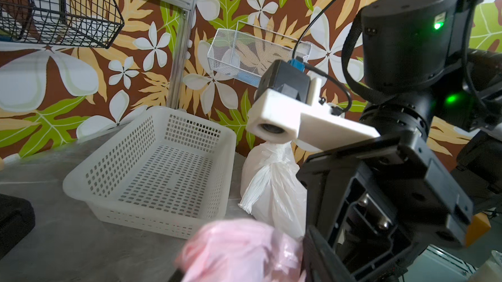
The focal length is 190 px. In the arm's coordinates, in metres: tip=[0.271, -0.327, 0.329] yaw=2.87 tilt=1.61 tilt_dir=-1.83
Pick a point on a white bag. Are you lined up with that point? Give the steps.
White bag: at (272, 192)
Where the gripper would land if it went straight down: (259, 238)
Error right in the image ~ 0.111 m
Error up in the image ~ 0.294 m
Image right, in the arm's axes = (cos(yaw), sin(yaw)) = (cos(2.87), sin(2.87)) = (-0.963, 0.268)
Image up, in the arm's axes = (-sin(yaw), cos(yaw)) = (-0.268, -0.963)
Move = error right * image right + error up * image up = 0.111 * (-0.963, 0.268) + 0.294 * (-0.268, -0.963) = (-0.186, -0.253) m
New position = tip + move = (0.271, -0.327) + (-0.186, -0.253) = (0.085, -0.580) m
Distance to move = sqrt((-0.186)**2 + (-0.253)**2) = 0.314 m
Lined up (within 0.02 m)? 0.314 >= 0.02, so no
